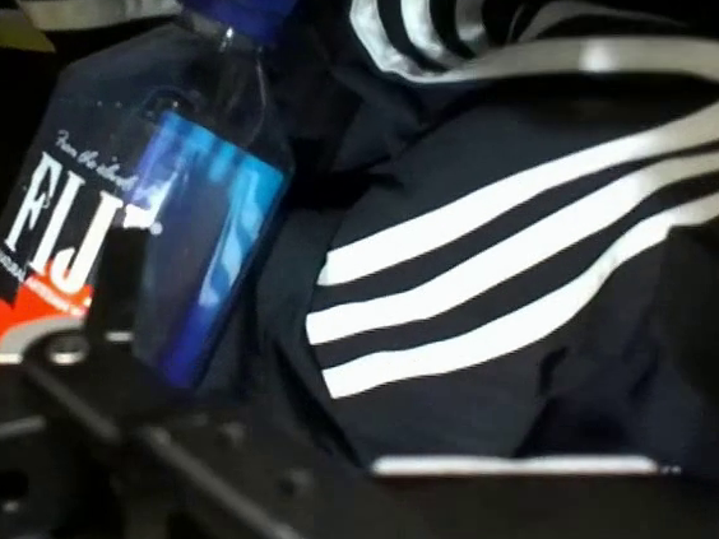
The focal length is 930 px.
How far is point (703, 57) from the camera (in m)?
0.25
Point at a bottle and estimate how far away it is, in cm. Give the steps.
Pixel: (161, 157)
Edges: (37, 135), (263, 232)
Size in the image = sqrt((263 - 37)**2 + (232 - 135)**2) = 246 px
True size ~ 7.0 cm
Distance = focal length * true size / size in the image = 930 * 7.0 / 246 = 26.5 cm
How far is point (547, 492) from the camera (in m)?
0.10
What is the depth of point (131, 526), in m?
0.10
